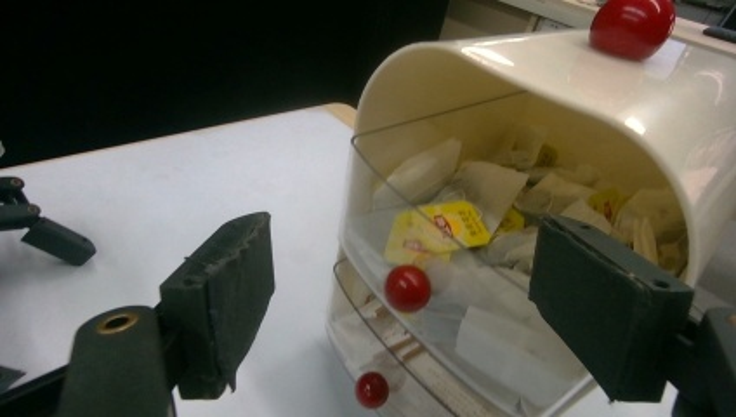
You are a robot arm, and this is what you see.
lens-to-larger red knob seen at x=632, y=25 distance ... 5.2 inches
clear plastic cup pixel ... No clear plastic cup in view
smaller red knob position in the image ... x=372, y=390
